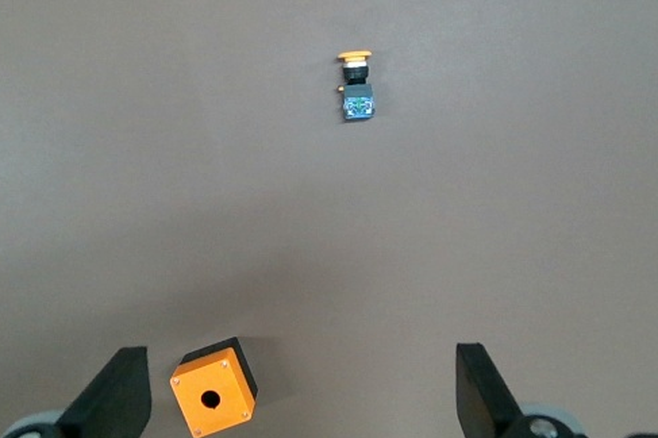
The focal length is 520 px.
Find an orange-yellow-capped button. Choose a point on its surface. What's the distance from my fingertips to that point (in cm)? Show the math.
Where the fingertips would meet: pixel (302, 354), depth ≈ 16.4 cm
Orange-yellow-capped button: pixel (357, 88), depth ≈ 59.8 cm
Ahead = object depth − fingertip depth = 59.8 − 16.4 = 43.4 cm
Right of the fingertips ≈ 3.4 cm
Down from the fingertips ≈ -14.6 cm
Straight-line distance = √(ahead² + right² + down²) = √(43.4² + 3.4² + (-14.6)²) = 45.9 cm
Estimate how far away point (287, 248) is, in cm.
64.0
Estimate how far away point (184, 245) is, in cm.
63.8
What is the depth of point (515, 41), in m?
0.62
